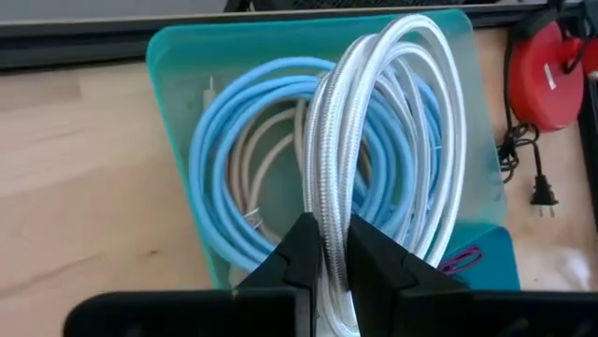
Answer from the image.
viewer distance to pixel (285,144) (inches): 8.5
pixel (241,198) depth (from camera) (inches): 8.0
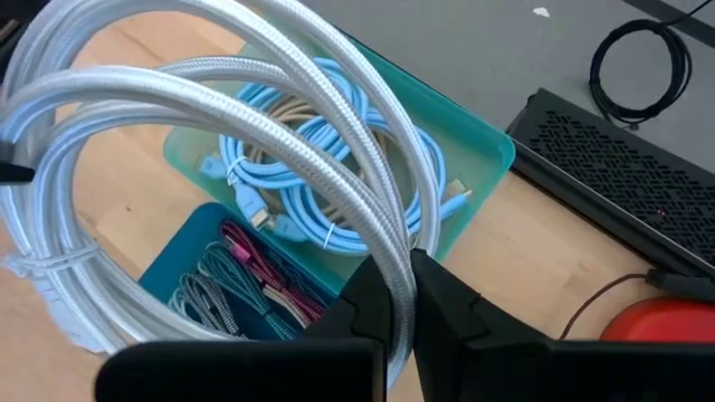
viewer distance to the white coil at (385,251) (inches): 3.2
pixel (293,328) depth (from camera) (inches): 13.0
